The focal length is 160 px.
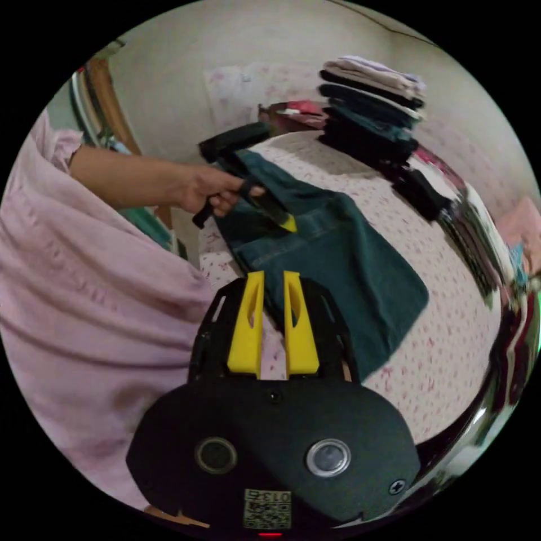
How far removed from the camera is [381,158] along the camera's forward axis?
1.660ft

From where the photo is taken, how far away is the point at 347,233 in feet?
1.220

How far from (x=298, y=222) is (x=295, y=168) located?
1.119ft

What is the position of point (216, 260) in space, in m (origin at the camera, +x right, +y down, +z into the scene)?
(-0.141, -0.037, 0.392)

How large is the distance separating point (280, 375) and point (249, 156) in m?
0.711

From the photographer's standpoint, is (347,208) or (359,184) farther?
(359,184)

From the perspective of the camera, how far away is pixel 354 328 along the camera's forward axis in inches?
11.43

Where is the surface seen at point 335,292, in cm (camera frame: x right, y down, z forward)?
(13.8, 3.9, 32.2)

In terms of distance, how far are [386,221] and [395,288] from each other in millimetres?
257

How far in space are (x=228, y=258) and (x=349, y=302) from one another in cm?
30.7

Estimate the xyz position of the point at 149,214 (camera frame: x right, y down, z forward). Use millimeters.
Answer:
(-761, -368, 764)

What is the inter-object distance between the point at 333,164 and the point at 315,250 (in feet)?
1.688

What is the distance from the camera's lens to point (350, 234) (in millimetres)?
369

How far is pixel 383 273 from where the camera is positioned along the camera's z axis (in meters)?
0.332

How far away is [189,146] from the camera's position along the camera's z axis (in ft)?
5.121

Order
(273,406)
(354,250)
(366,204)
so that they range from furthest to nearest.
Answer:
(366,204)
(354,250)
(273,406)

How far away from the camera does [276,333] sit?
310mm

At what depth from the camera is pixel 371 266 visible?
1.110 ft

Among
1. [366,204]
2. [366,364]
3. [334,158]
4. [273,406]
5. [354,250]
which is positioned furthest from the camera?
[334,158]

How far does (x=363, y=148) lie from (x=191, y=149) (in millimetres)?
2207

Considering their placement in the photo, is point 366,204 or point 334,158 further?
point 334,158

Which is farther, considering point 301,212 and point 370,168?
point 370,168

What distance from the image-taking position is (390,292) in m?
0.314
